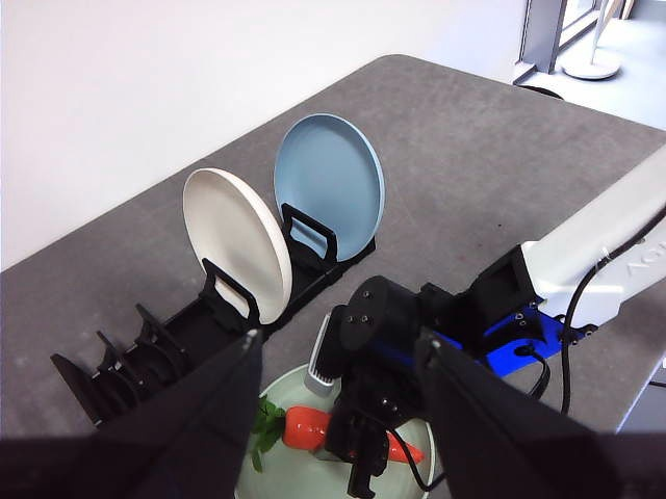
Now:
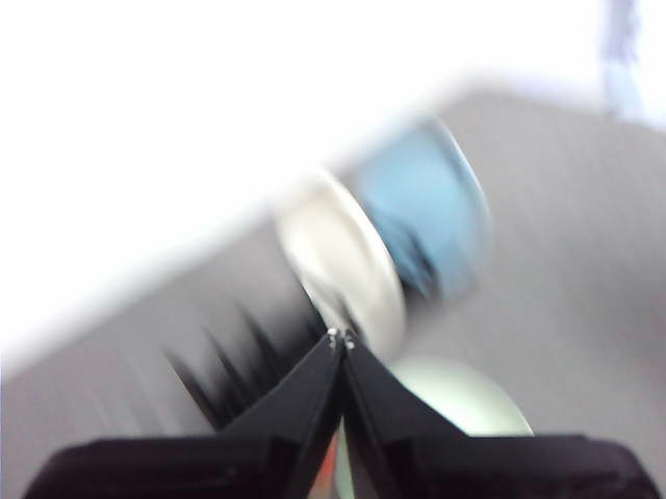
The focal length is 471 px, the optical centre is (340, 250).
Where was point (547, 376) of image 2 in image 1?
hidden
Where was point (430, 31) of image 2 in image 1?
out of view
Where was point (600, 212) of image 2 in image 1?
[502, 188]
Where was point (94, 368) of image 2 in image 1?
out of view
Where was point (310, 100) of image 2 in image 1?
[218, 62]
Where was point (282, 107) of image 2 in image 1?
[186, 69]
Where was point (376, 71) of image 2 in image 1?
[290, 34]
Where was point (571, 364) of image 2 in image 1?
hidden
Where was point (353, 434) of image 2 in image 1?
on the gripper
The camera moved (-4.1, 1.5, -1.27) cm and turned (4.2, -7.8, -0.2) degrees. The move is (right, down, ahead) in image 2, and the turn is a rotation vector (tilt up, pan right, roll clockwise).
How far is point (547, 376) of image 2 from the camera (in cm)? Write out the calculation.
Match in image 1: hidden, so can't triangulate
Depth by eye ≈ 54.4 cm
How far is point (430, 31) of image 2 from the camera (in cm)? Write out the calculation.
Match in image 1: out of view, so can't triangulate
Depth by eye ≈ 103.1 cm
